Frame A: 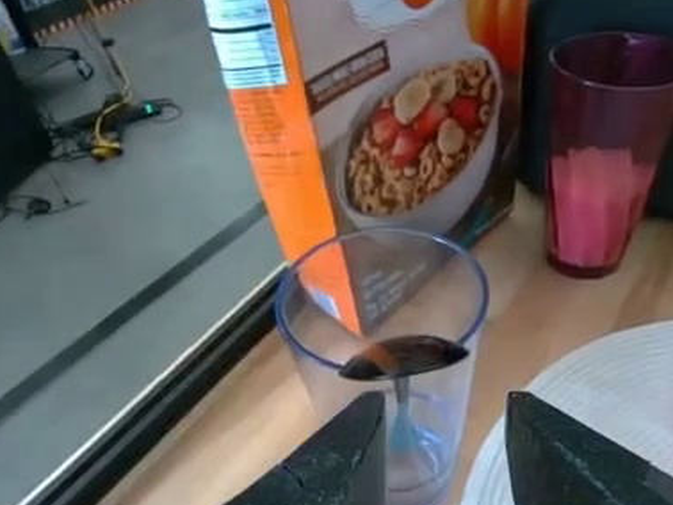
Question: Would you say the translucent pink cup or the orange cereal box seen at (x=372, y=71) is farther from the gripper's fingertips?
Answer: the translucent pink cup

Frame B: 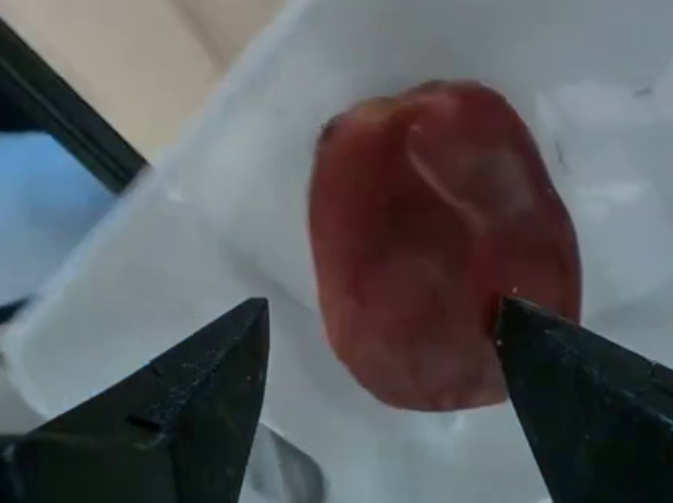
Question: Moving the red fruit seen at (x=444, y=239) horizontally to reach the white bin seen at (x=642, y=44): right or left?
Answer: right

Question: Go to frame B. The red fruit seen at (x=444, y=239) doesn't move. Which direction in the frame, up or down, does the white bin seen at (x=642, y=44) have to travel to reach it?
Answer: down

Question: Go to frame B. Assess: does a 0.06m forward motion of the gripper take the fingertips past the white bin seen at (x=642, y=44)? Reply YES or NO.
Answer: YES

